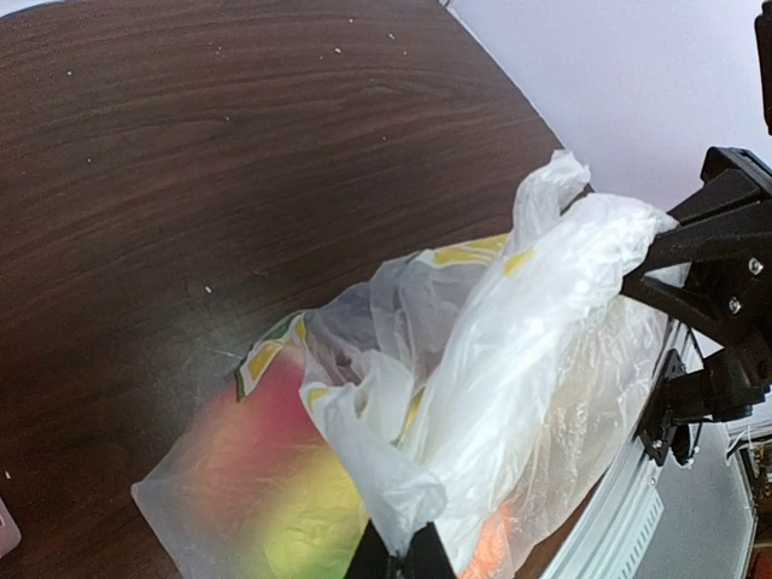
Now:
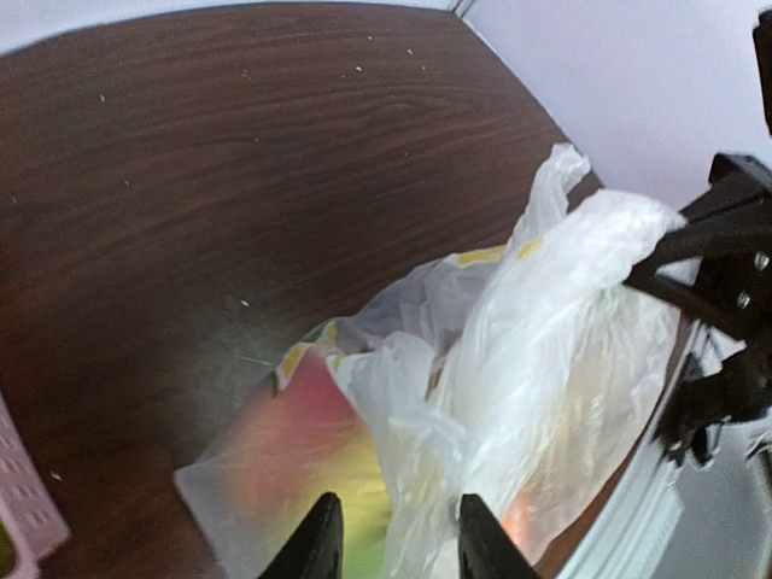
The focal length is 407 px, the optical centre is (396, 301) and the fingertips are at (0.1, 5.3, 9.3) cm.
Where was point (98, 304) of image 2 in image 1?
[53, 289]
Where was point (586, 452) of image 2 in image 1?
[570, 461]
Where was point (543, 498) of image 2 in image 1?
[526, 508]
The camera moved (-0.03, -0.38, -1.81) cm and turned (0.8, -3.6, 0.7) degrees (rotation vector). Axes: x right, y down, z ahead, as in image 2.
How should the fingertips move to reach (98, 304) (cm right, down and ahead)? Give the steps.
Same point in image 1: (53, 289)
Lens distortion: too large to triangulate
Depth by eye ~ 21.5 cm
Right of the camera ~ -19.3 cm
Down from the camera ~ 0.2 cm
From the fingertips = (right, down, depth) - fingertips = (-19.3, 0.2, 21.5) - (0.1, 5.3, 9.3) = (-19.4, -5.1, 12.2) cm
Between the fingers? no
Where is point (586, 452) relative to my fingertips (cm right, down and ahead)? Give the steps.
Same point in image 1: (570, 461)
Lens distortion: too large to triangulate
Depth by eye ~ 18.1 cm
Right of the camera ~ 9.6 cm
Down from the camera ~ 7.6 cm
From the fingertips = (right, down, depth) - fingertips = (9.6, 7.6, 18.1) - (0.1, 5.3, 9.3) = (9.5, 2.3, 8.8) cm
Between the fingers? no
